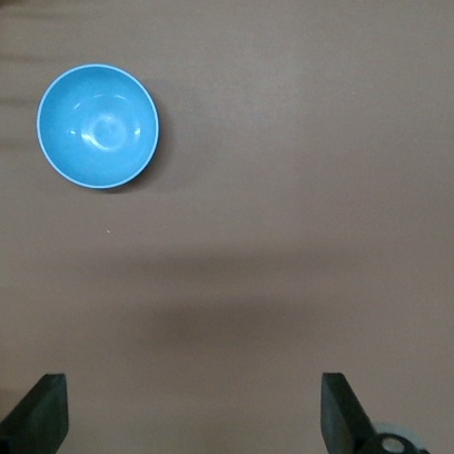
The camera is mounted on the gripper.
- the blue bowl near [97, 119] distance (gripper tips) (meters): 0.413
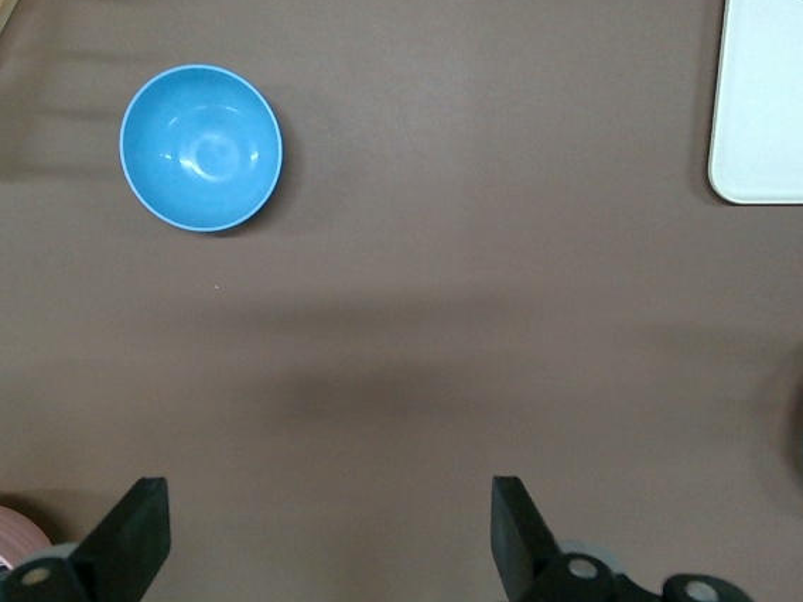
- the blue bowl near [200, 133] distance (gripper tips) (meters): 0.399
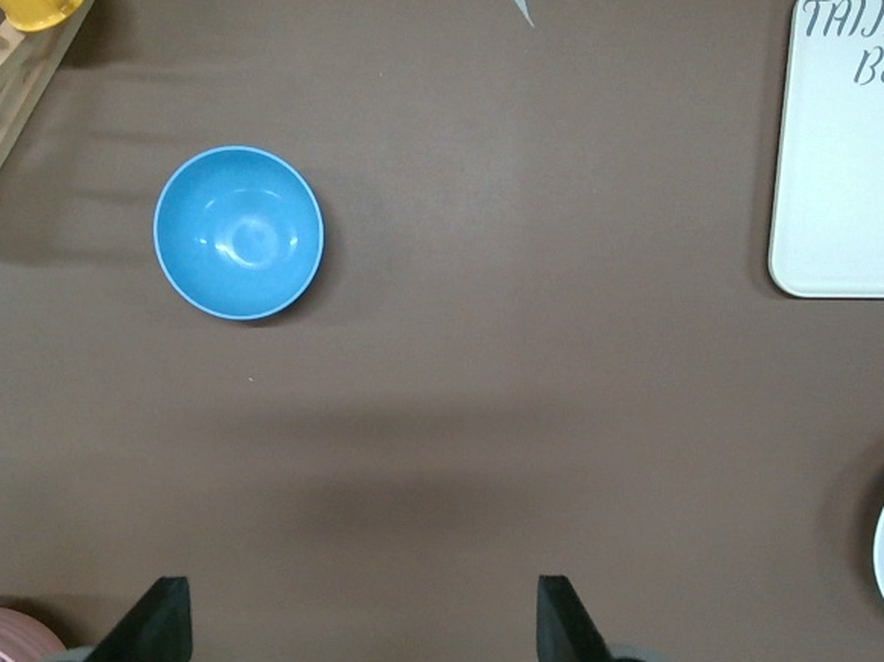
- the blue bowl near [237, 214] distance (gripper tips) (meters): 0.404
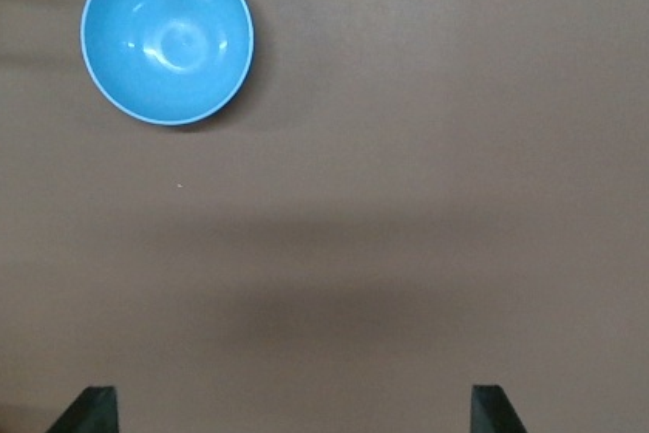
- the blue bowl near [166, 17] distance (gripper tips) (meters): 0.405
